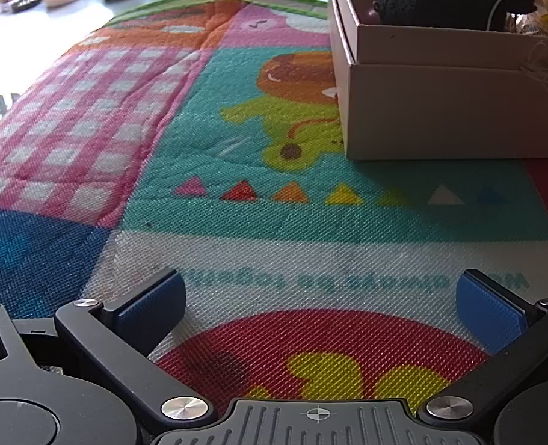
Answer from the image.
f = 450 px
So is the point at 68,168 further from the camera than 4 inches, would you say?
Yes.
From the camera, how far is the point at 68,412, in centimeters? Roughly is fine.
6
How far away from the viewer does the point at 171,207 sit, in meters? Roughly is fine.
0.20
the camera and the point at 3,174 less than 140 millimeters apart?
No.
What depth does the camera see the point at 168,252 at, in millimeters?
179
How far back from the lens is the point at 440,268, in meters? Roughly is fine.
0.17
